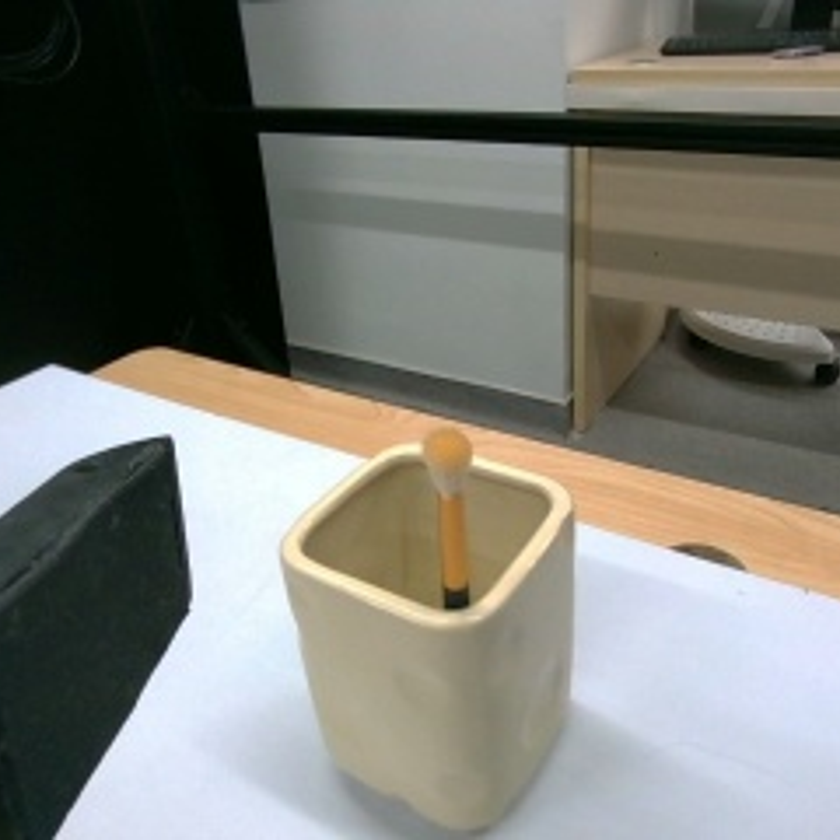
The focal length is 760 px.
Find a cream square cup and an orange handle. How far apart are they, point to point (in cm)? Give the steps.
Cream square cup: at (432, 652), depth ≈ 21.5 cm
Orange handle: at (453, 523), depth ≈ 19.7 cm
Gap across the image ≈ 4.0 cm
Depth gap = 21.5 - 19.7 = 1.8 cm
Total distance = √(gap across the image² + depth gap²) = √(4.0² + 1.8²) = 4.4 cm
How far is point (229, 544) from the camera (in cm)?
41.9
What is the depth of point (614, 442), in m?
1.644
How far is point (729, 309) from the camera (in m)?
1.386
